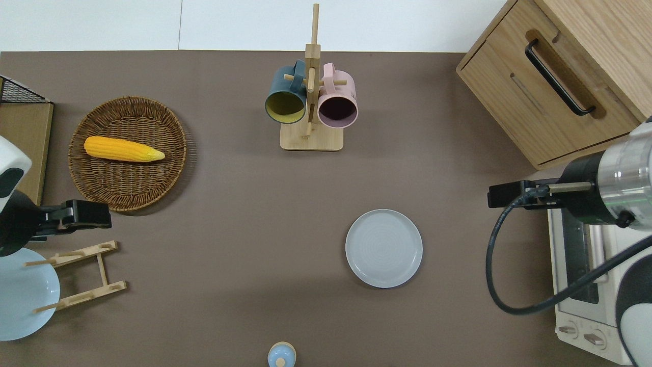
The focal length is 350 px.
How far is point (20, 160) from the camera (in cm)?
31.7
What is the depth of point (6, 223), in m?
0.341
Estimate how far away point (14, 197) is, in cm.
35.9
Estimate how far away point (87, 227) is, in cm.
44.1
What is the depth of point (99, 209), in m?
0.443
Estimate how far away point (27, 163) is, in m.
0.325
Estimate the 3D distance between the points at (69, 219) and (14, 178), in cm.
8.6
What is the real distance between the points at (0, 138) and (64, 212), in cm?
10.5
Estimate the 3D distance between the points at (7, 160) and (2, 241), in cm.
9.0
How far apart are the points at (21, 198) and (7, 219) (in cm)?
3.4
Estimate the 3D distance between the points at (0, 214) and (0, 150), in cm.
6.7
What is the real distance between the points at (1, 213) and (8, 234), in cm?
2.3
